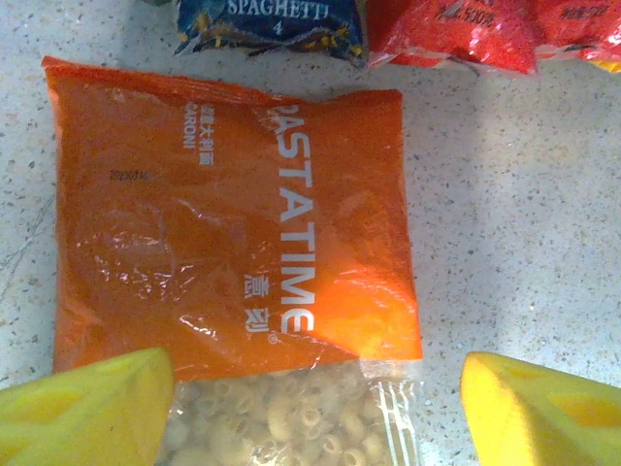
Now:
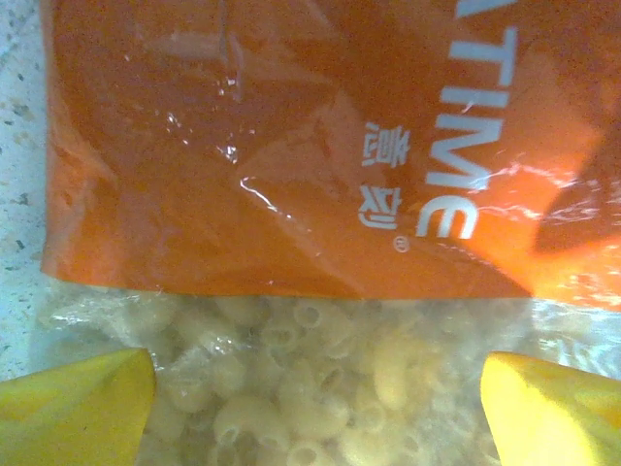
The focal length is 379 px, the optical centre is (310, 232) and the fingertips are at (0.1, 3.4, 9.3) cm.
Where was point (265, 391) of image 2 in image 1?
[201, 440]
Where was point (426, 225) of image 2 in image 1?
[286, 326]
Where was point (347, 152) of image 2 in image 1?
[236, 292]
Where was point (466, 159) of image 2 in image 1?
[300, 288]
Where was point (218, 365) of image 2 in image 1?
[170, 428]
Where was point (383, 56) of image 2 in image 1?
[248, 243]
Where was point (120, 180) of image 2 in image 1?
[107, 325]
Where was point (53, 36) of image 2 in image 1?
[67, 249]
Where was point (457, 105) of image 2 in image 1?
[290, 262]
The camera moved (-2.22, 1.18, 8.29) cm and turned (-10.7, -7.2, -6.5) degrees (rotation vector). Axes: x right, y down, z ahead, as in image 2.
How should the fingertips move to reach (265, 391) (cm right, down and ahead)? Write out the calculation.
Same point in image 1: (201, 440)
Lens distortion: small
With the camera's turn undone = (201, 440) rotated by (10.7, 7.2, 6.5) degrees = (241, 342)
Disparity in y = 342 - 391 = -49 px
Pixels from centre = 342 - 232 = 110 px
Depth = (focal length · move down - pixels from centre · move ahead) / disparity = (379 · 1.18 - 110 · 8.29) / (-49) = (447.22 - 911.9) / (-49) = -464.68 / (-49) = 9.5 cm
Right of the camera = (x - centre x) · depth / focal length = (265 - 310) · 9.5 / 379 = -1.1 cm
Down from the camera = (y - centre y) · depth / focal length = (391 - 232) · 9.5 / 379 = 4.0 cm
Offset = (right, down, depth) - fingertips = (-1.1, 4.0, 9.5) - (0.1, 3.4, 9.3) = (-1.2, 0.6, 0.2) cm
If I closed now, would that point be between the fingertips? yes
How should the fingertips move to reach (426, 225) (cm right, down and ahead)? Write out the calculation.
Same point in image 1: (286, 326)
Lens distortion: small
With the camera's turn undone = (286, 326) rotated by (10.7, 7.2, 6.5) degrees = (327, 253)
Disparity in x = 327 - 426 = -99 px
Pixels from centre = 327 - 310 = 17 px
Depth = (focal length · move right - pixels from centre · move ahead) / disparity = (379 · (-2.22) - 17 · 8.29) / (-99) = (-841.38 - 140.93) / (-99) = -982.31 / (-99) = 9.9 cm
Right of the camera = (x - centre x) · depth / focal length = (426 - 310) · 9.9 / 379 = 3.0 cm
Down from the camera = (y - centre y) · depth / focal length = (225 - 232) · 9.9 / 379 = -0.2 cm
Offset = (right, down, depth) - fingertips = (3.0, -0.2, 9.9) - (0.1, 3.4, 9.3) = (2.9, -3.6, 0.6) cm
If I closed now, would that point be between the fingertips? no
